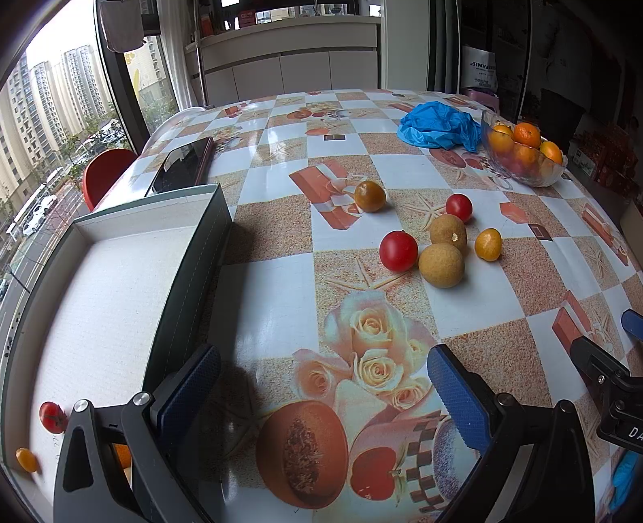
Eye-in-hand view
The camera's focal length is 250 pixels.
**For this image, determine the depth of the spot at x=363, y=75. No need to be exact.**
That's 120 cm.

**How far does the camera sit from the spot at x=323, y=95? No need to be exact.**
I'd say 45 cm.

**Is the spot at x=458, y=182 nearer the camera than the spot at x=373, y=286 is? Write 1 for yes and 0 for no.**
0

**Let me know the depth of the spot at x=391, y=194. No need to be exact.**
About 20 cm.

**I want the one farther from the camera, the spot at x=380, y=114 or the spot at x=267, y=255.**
It's the spot at x=380, y=114.

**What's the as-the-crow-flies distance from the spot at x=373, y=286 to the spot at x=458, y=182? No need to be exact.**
Estimated: 15 cm.

